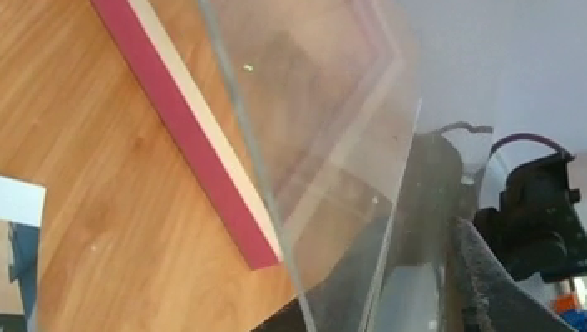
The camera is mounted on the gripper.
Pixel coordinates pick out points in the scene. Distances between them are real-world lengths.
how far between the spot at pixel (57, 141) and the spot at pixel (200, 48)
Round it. 13 centimeters
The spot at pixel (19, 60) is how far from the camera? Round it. 33 centimeters
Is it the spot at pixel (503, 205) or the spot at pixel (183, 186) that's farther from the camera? the spot at pixel (503, 205)
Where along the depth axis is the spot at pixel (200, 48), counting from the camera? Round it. 45 centimeters
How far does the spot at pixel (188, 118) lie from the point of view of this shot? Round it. 39 centimeters
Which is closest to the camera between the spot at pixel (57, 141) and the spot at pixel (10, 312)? the spot at pixel (10, 312)
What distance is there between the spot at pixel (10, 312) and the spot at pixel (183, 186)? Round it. 13 centimeters
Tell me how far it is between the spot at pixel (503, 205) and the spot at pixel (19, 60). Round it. 42 centimeters
